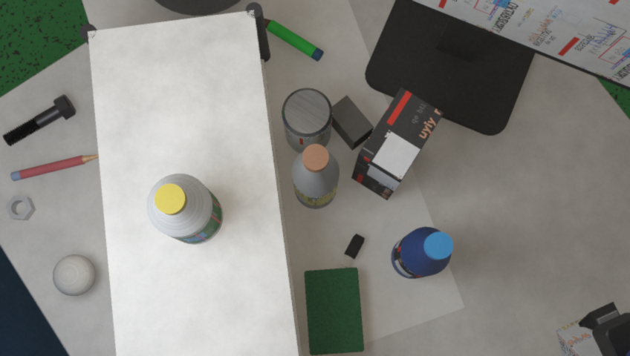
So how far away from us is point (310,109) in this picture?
936 millimeters
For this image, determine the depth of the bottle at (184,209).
729 millimeters
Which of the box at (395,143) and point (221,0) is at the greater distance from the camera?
point (221,0)
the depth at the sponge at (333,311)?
981 millimeters
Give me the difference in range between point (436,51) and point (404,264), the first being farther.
162 millimeters
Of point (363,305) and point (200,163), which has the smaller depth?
point (200,163)
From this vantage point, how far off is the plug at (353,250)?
1014 millimeters
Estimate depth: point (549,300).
1016 millimeters
